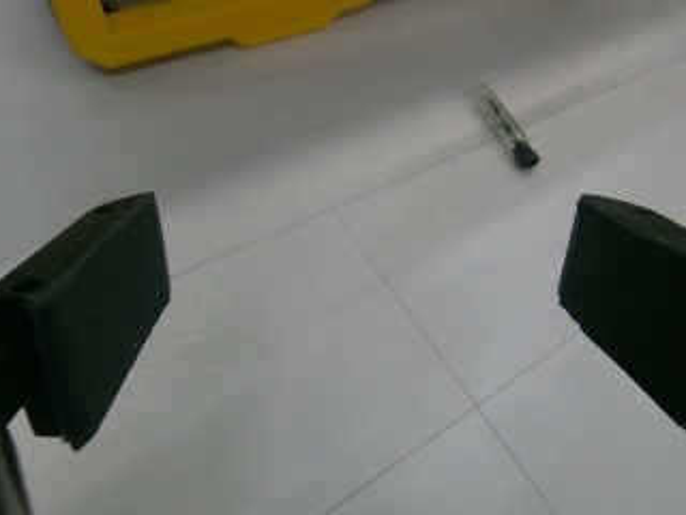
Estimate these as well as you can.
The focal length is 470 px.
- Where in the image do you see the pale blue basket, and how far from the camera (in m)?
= Pale blue basket not visible.
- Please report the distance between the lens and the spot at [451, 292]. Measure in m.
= 0.180
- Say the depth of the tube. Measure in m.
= 0.231
